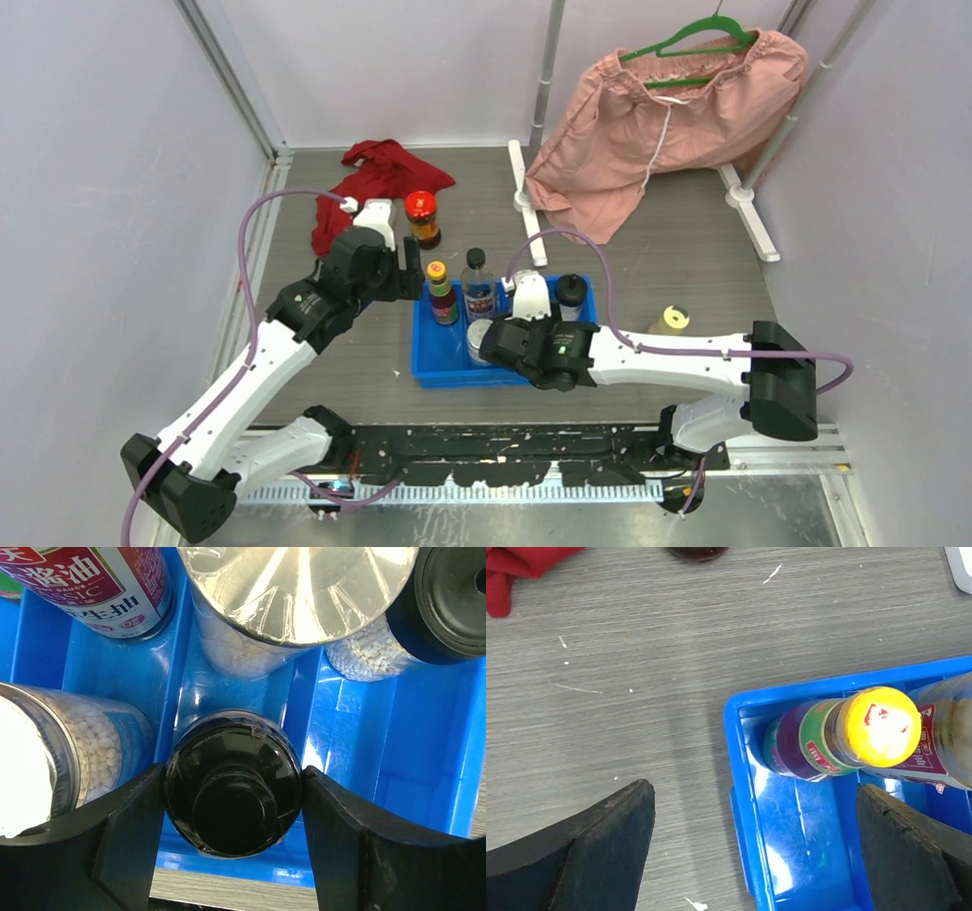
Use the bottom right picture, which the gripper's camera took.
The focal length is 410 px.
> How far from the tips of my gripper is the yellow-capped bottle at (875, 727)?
The yellow-capped bottle at (875, 727) is 54 mm away.
